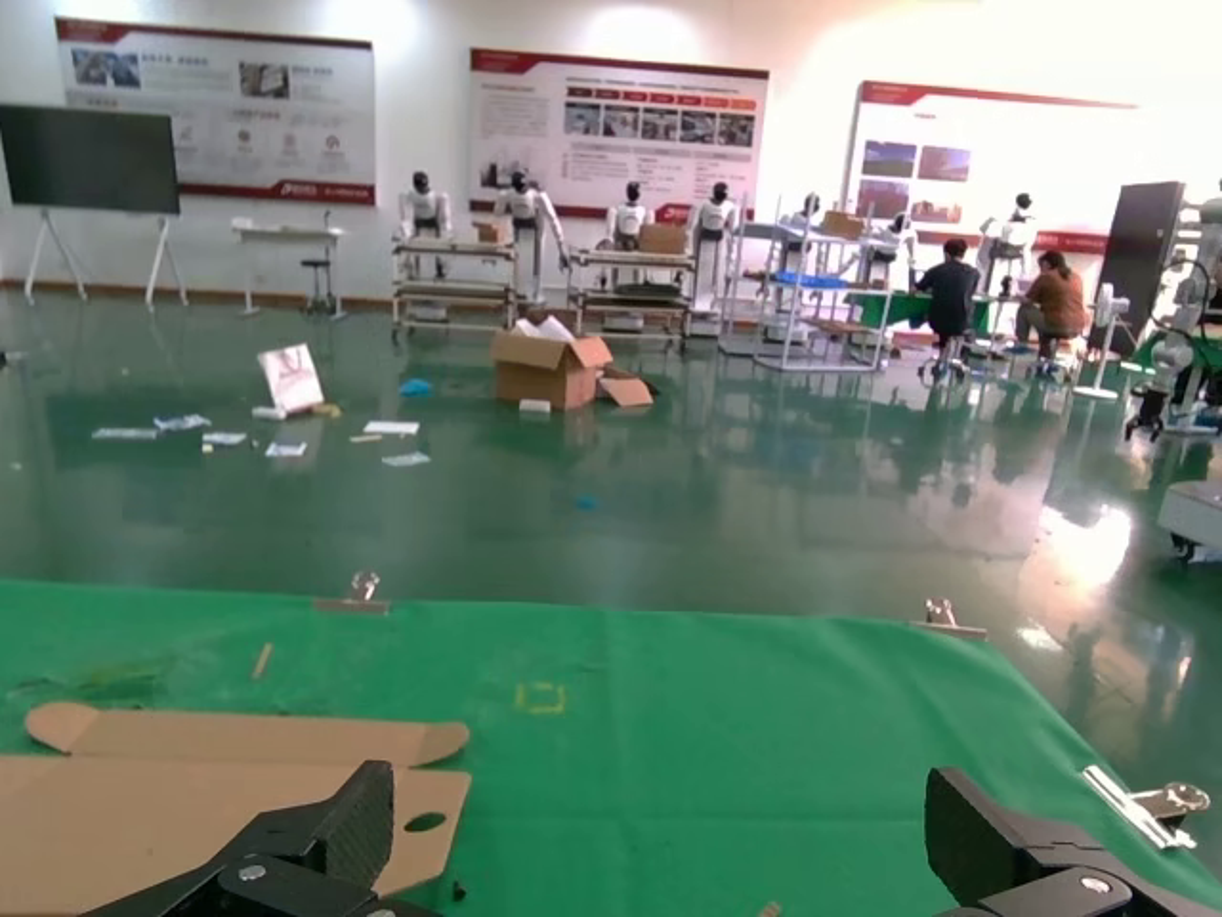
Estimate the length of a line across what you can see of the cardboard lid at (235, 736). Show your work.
True span ≈ 30.2 cm
Endpoints: (27, 726), (460, 748)
Span in pixels = √((460 − 27)² + (748 − 726)²) = 434 px
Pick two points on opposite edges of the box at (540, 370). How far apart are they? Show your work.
True span ≈ 60.4 cm
Endpoints: (496, 368), (596, 374)
Span in pixels = √((596 − 496)² + (374 − 368)²) = 100 px
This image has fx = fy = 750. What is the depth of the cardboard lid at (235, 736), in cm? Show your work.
Distance from the camera = focal length × true span / span in pixels = 750 × 30.2 / 434 = 52.2 cm
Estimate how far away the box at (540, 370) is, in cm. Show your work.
Distance from the camera = focal length × true span / span in pixels = 750 × 60.4 / 100 = 453.0 cm
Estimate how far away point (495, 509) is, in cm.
305.3
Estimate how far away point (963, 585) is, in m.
2.73
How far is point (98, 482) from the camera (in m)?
2.98
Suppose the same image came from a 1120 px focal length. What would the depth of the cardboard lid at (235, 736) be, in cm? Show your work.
Distance from the camera = focal length × true span / span in pixels = 1120 × 30.2 / 434 = 77.9 cm
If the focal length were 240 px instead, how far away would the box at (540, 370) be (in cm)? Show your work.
Distance from the camera = focal length × true span / span in pixels = 240 × 60.4 / 100 = 145.0 cm
